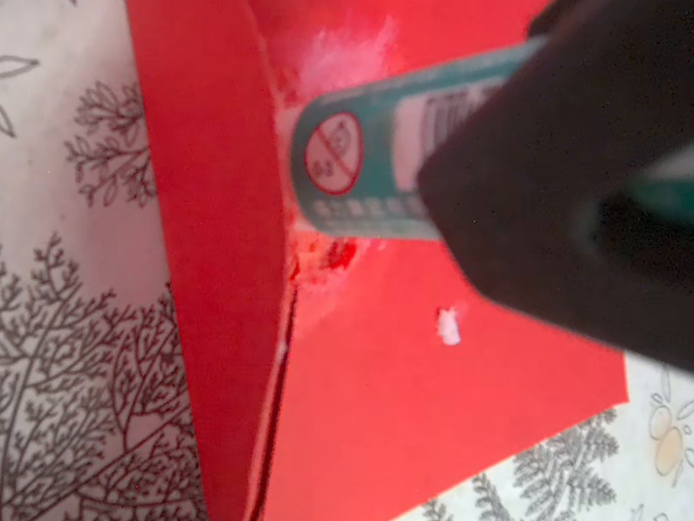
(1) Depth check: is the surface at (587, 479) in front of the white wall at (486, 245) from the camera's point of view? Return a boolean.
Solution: not in the image
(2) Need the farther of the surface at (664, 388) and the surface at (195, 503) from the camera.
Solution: surface at (664, 388)
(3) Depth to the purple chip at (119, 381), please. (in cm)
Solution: can't see any purple chip
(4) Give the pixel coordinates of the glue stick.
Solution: (363, 142)
